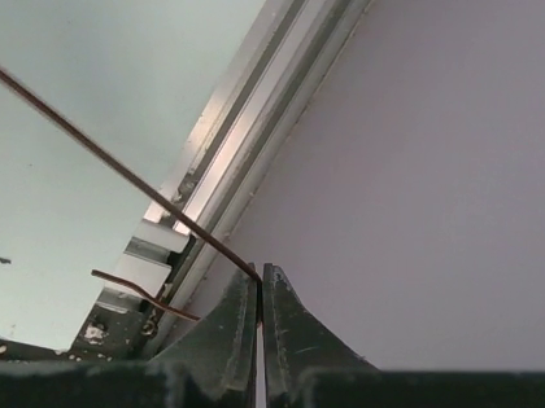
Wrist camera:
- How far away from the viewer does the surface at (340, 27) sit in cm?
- 25.9 centimeters
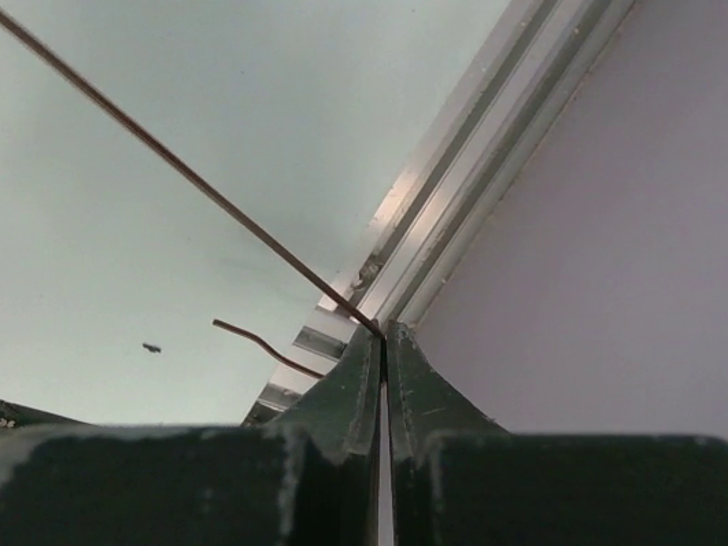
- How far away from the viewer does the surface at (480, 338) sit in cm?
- 21.8 centimeters
